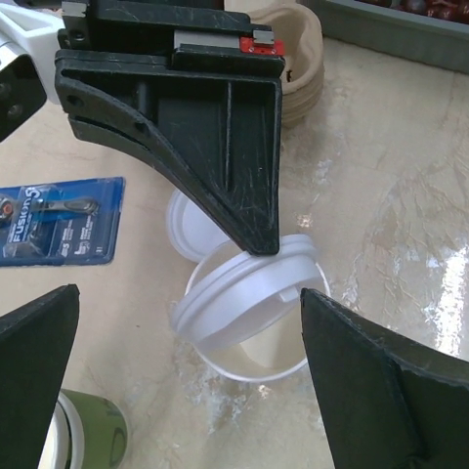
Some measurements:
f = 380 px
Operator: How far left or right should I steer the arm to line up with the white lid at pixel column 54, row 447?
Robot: Looks like 7.6 cm left.
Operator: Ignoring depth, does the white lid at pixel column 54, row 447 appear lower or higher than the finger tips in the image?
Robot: In the image, the white lid at pixel column 54, row 447 appears lower than the finger tips.
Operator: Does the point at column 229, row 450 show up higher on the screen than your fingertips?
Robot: No.
